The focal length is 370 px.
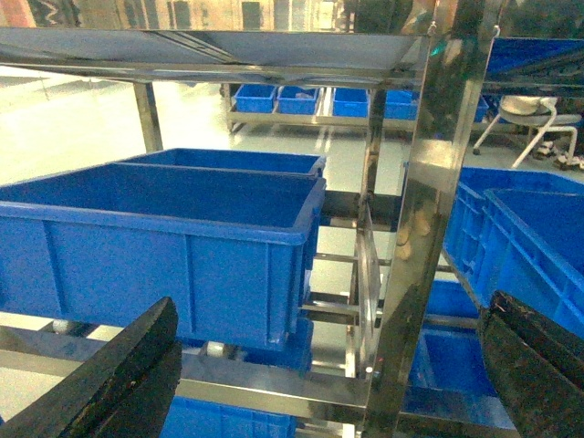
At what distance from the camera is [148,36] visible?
31.5 centimetres

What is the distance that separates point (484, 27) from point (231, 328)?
1.326ft

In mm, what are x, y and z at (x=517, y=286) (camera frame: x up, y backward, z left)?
(-76, -479, -285)

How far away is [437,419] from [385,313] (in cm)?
17.1

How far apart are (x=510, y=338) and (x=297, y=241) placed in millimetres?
321

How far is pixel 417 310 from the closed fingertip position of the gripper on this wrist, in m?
0.26

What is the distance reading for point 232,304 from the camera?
1.497 feet

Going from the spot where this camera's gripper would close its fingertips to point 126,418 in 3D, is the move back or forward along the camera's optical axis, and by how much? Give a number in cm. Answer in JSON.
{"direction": "back", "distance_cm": 2.5}

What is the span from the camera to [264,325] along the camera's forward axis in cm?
45.4

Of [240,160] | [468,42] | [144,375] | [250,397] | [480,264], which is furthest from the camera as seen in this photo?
[240,160]

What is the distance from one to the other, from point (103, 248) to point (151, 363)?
1.402 ft

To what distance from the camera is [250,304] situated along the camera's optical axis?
45.2cm

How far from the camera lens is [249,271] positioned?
0.43 metres

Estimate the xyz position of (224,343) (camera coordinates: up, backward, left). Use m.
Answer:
(-0.153, -0.487, 0.099)

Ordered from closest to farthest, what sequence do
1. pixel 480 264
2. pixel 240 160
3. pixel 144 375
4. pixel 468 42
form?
pixel 144 375 < pixel 468 42 < pixel 480 264 < pixel 240 160

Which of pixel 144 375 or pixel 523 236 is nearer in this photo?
pixel 144 375

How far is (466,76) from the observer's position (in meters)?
0.23

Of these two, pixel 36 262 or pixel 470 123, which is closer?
pixel 470 123

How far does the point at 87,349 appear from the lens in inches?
19.29

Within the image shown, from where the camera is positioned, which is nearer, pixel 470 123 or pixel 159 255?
pixel 470 123

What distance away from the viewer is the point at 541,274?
1.347ft

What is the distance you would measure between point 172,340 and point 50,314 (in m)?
0.53

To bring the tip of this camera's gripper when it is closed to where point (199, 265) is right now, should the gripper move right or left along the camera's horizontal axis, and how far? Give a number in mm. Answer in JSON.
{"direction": "left", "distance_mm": 128}

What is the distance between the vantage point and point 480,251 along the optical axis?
0.61 meters

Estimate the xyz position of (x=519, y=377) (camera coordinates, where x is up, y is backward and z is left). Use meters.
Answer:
(-0.036, -0.088, -0.052)

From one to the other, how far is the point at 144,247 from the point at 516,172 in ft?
3.27

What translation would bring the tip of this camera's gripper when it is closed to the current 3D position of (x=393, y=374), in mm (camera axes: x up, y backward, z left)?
(-125, -269, -86)
